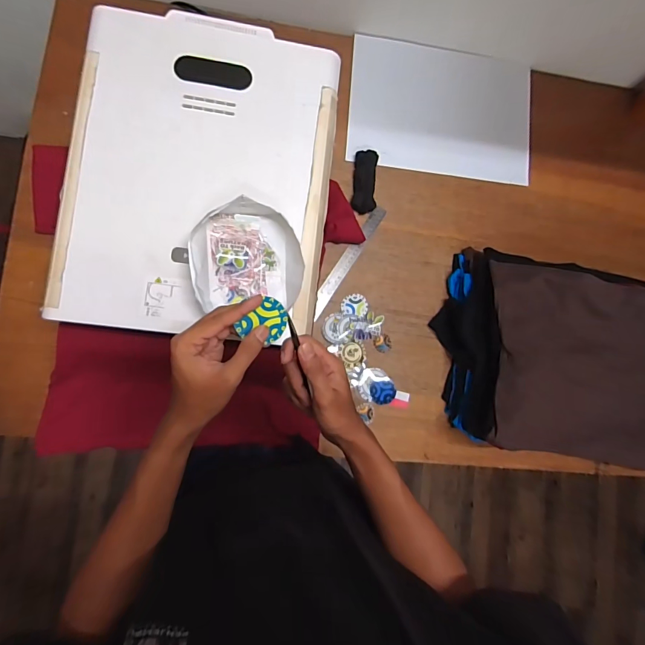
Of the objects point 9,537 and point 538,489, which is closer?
point 9,537

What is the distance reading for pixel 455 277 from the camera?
0.81 m

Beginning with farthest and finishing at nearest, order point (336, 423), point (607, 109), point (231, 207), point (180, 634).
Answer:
point (607, 109), point (231, 207), point (336, 423), point (180, 634)

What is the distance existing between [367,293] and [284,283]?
0.25m

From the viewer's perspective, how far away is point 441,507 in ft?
5.29

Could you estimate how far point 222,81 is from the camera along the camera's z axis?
607 millimetres

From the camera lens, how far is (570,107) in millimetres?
952

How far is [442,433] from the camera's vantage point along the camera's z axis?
32.13 inches

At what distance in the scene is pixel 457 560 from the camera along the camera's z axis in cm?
45.1

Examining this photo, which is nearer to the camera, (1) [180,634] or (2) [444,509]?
(1) [180,634]

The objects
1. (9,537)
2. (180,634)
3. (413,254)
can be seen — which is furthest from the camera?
(9,537)

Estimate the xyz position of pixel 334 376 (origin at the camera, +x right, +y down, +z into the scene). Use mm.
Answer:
(12, 60, 432)

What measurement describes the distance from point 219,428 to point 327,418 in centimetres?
39.2

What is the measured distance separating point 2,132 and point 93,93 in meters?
1.36

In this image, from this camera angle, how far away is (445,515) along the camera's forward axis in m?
1.61

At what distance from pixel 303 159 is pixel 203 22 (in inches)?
11.01

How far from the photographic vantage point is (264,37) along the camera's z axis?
0.62m

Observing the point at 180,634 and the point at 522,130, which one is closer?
the point at 180,634

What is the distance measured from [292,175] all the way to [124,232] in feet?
0.91

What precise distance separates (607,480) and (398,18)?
1963 millimetres

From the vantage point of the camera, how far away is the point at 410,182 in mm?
829

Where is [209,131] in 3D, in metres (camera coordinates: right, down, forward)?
(-0.183, -0.308, 0.602)

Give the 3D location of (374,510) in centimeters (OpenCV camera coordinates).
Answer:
(5.9, 21.7, 45.3)
